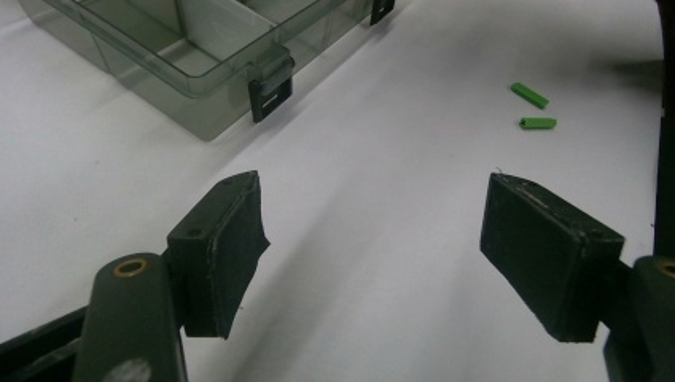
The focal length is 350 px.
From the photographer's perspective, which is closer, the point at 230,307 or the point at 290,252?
the point at 230,307

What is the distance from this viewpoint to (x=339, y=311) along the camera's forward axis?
0.448 feet

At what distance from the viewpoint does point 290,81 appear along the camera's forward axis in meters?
0.170

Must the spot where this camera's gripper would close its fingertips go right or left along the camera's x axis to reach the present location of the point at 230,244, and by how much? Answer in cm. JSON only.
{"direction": "left", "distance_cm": 3.5}

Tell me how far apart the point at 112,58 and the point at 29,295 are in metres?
0.104

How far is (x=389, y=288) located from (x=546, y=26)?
0.897 feet

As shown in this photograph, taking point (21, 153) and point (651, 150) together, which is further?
point (651, 150)

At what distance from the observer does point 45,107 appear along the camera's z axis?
158 millimetres

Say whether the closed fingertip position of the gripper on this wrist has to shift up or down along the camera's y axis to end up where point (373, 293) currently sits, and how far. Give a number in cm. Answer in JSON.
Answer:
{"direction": "down", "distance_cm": 3.6}

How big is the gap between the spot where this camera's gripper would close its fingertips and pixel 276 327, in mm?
58

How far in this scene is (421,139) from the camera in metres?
0.192

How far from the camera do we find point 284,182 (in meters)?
0.161

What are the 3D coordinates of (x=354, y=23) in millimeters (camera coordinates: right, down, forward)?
(12, -109, 225)

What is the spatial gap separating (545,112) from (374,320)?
0.183 m

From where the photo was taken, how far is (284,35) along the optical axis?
0.158m

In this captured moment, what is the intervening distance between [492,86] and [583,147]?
0.068m

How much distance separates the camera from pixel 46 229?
131 millimetres

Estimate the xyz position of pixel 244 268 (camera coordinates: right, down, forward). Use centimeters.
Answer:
(-2.3, 2.0, 8.8)

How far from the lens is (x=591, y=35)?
0.290 meters

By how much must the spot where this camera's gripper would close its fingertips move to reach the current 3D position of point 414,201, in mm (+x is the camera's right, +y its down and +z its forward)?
(28, -1, 57)

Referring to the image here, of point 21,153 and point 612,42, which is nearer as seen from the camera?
point 21,153

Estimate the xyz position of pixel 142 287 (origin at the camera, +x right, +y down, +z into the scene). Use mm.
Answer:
(-34, 17, 61)

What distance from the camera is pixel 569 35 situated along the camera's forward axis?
28.3 centimetres

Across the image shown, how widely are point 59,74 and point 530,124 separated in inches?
10.27

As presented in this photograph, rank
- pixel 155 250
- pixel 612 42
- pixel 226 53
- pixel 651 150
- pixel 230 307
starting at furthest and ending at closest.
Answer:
pixel 612 42 → pixel 651 150 → pixel 226 53 → pixel 155 250 → pixel 230 307

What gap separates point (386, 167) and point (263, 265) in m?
0.079

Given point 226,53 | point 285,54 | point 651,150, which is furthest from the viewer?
point 651,150
